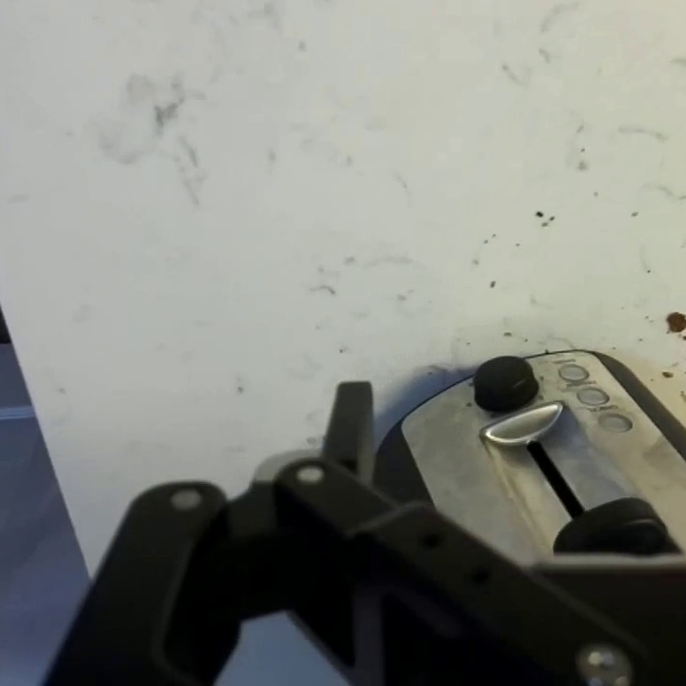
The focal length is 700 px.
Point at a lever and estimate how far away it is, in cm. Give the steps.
Position in the image: (617, 527)
Opposite edges: (565, 525), (667, 527)
Span in pixels = sqrt((667 - 565)^2 + (527 - 525)^2) = 102 px
True span: about 3.3 cm
Depth = focal length * true span / span in pixels = 700 * 3.3 / 102 = 22.6 cm
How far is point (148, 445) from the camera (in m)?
0.33
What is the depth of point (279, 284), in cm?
30.8
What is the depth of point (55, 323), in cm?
29.1
